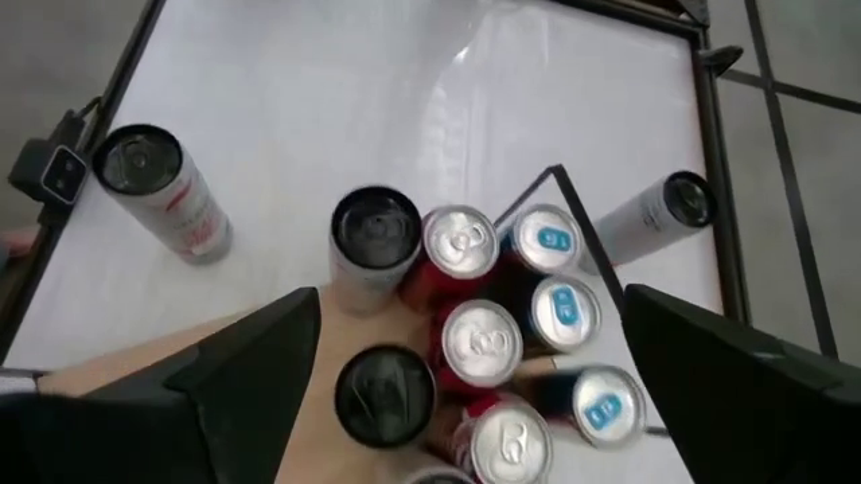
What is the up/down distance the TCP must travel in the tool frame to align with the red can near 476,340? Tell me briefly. Looks like 105 mm down.
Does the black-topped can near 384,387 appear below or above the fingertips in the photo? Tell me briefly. In the photo, the black-topped can near 384,387 is below the fingertips.
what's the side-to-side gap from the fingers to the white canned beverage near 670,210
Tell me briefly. That's 192 mm to the right.
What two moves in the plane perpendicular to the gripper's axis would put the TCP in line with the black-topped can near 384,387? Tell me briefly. You'd go 35 mm to the left and 101 mm down.
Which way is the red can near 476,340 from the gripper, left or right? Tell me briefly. Right, as far as I can tell.
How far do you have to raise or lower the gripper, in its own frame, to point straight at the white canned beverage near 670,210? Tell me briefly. Go 50 mm down.
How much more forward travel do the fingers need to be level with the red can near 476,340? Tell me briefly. 148 mm in the pointing direction.
